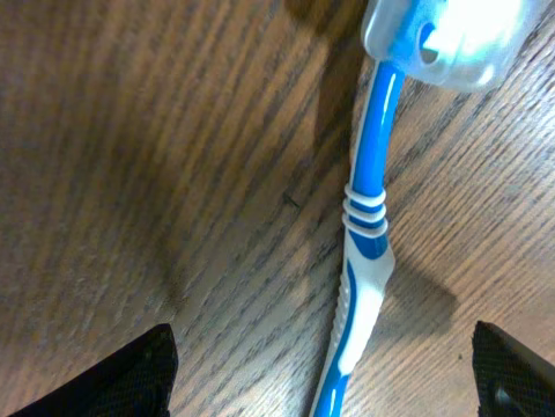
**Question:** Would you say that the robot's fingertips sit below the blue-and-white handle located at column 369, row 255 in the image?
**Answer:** yes

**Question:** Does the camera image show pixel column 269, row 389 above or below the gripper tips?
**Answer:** below

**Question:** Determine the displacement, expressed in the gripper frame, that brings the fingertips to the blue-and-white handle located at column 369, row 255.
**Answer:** 1.2 cm to the right, 2.7 cm up, 0.0 cm forward

